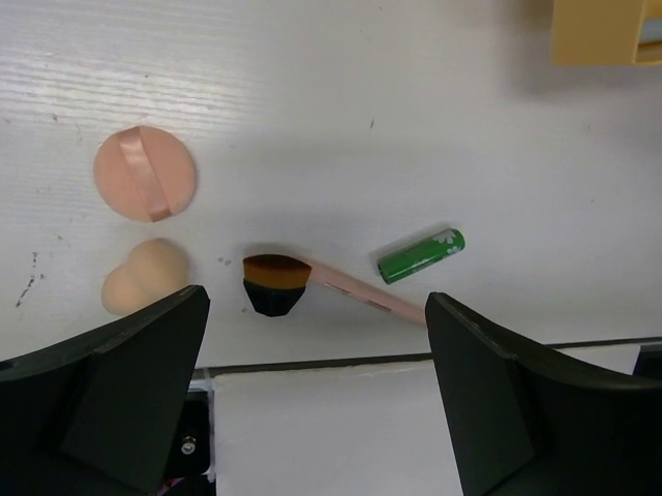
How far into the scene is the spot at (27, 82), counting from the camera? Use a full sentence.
The spot at (27, 82) lies at roughly 9.1 inches from the camera.
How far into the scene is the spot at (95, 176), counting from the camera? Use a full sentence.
The spot at (95, 176) lies at roughly 9.6 inches from the camera.
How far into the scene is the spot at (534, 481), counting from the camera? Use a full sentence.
The spot at (534, 481) lies at roughly 2.9 inches from the camera.
